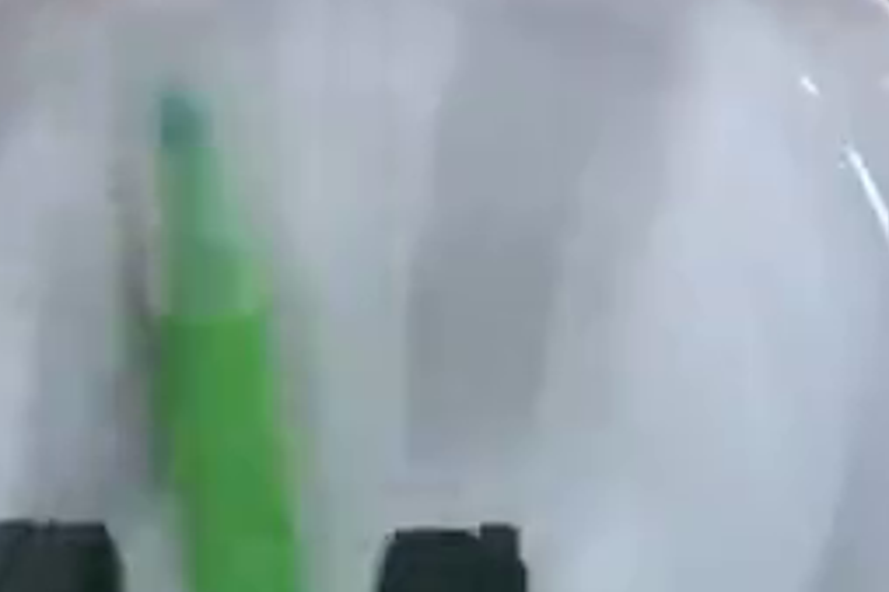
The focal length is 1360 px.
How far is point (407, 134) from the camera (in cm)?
17.2
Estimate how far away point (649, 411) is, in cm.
18.4
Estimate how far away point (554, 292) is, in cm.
17.9
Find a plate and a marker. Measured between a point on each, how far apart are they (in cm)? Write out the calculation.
Plate: at (785, 327), depth ≈ 18.4 cm
Marker: at (236, 506), depth ≈ 17.6 cm
Offset across the image ≈ 7.7 cm
Depth offset = 18.4 - 17.6 = 0.8 cm
Straight-line distance = √(offset across the image² + depth offset²) = √(7.7² + 0.8²) = 7.7 cm
